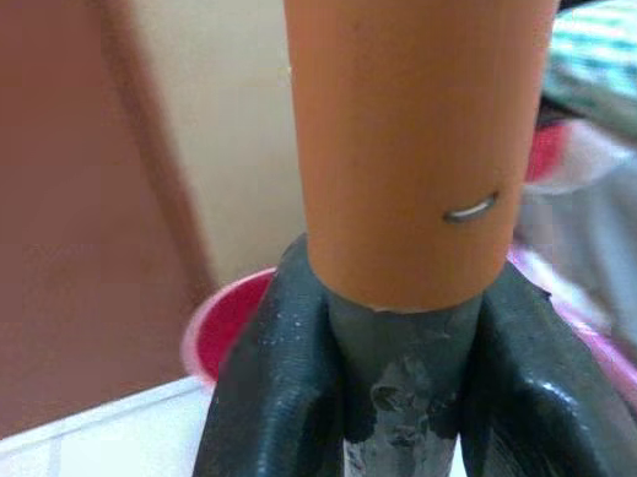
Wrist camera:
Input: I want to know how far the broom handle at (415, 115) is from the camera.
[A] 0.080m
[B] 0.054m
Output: [B]
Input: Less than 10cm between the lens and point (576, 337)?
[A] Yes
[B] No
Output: [A]
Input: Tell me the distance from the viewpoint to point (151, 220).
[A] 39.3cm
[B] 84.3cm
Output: [B]
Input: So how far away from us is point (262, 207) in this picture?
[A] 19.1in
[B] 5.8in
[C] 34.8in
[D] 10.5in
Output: [C]
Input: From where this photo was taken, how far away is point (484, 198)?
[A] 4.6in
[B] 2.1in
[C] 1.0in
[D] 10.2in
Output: [B]
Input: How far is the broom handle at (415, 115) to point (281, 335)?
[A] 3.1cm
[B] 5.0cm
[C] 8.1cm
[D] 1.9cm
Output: [A]
